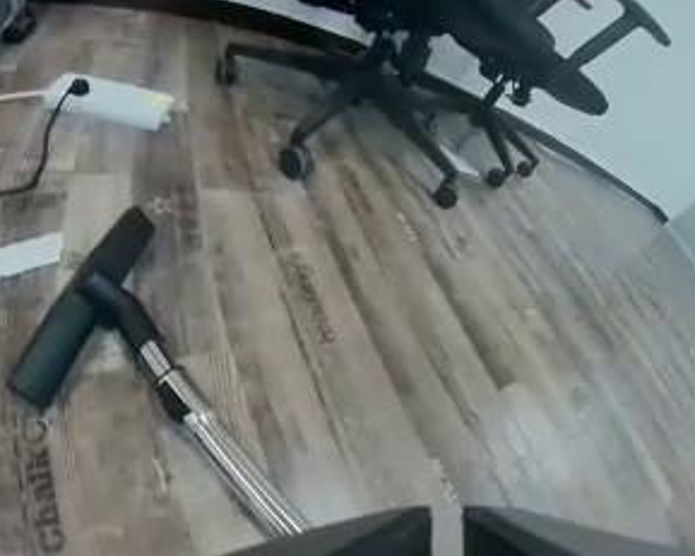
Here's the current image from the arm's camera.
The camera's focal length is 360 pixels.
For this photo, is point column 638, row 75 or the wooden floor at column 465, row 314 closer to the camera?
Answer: The wooden floor at column 465, row 314
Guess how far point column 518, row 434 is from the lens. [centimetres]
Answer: 53 cm
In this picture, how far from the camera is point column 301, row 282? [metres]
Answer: 0.58 m
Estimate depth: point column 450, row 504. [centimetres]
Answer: 41 cm
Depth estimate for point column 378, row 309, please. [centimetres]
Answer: 61 cm
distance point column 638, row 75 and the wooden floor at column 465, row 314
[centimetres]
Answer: 253 cm
